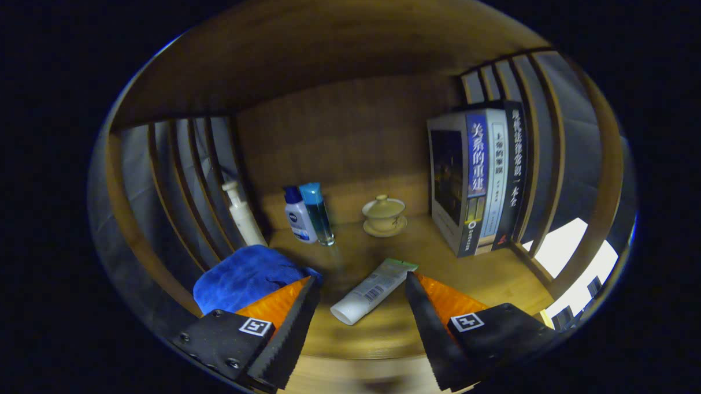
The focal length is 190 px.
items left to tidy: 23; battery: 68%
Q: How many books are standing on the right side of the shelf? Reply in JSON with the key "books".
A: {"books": 3}
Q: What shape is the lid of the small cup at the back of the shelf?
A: The lid is a rounded dome with a small knob on top.
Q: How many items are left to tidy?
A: There are 23 items left to tidy.
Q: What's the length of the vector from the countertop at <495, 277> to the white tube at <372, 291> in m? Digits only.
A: 0.194
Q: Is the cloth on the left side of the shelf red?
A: No, it's blue.
